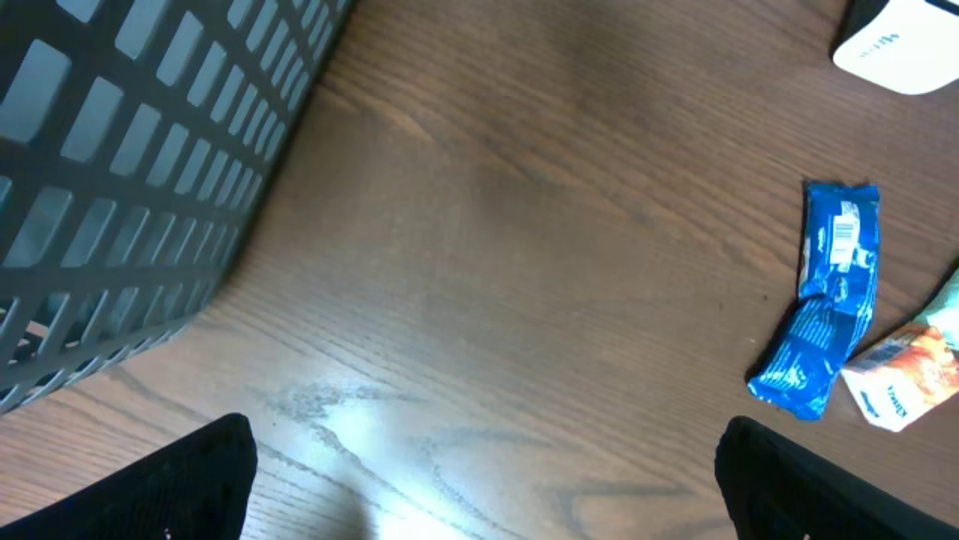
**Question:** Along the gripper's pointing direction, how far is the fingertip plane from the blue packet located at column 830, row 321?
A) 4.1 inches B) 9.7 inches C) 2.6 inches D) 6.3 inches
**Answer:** B)

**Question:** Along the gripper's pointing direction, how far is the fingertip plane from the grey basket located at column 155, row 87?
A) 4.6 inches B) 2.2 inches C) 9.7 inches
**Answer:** A)

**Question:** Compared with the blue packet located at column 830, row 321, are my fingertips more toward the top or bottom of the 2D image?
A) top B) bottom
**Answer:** B)

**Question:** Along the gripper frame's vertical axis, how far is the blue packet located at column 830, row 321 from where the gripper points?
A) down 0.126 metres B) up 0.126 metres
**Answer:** A)

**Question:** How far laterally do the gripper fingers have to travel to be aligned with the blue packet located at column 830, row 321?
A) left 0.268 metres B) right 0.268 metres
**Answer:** B)

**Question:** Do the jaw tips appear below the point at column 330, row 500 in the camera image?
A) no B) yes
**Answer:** A)

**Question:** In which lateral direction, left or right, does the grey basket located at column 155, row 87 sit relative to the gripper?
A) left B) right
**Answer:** A)

